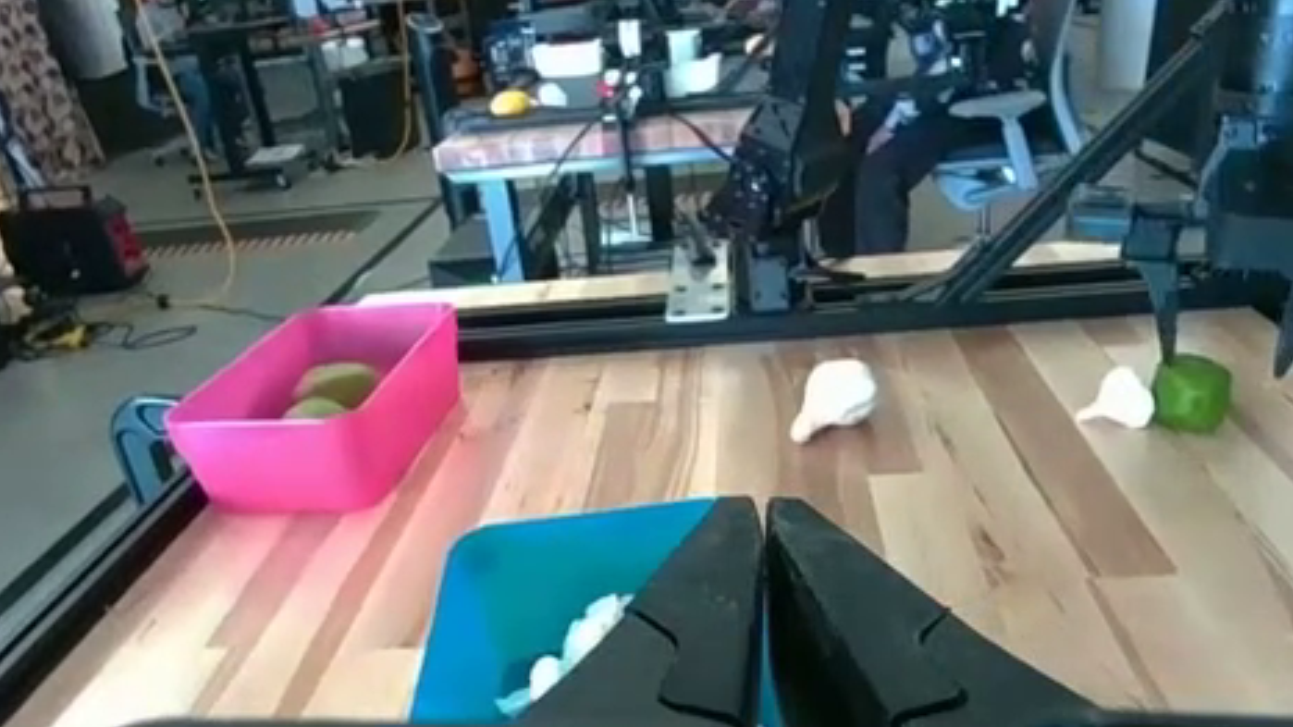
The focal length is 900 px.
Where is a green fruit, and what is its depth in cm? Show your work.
Location: (1194, 384)
Edge pixels: (1191, 356), (1191, 431)
Span in pixels = 431 - 356 = 75 px
Physical span ~ 4.3 cm
Distance from the camera = focal length * physical span / span in pixels = 900 * 4.3 / 75 = 51.6 cm
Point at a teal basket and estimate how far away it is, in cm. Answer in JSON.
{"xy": [528, 570], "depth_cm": 39.4}
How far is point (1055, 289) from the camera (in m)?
0.69
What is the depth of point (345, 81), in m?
5.34
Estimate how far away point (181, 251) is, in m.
4.41
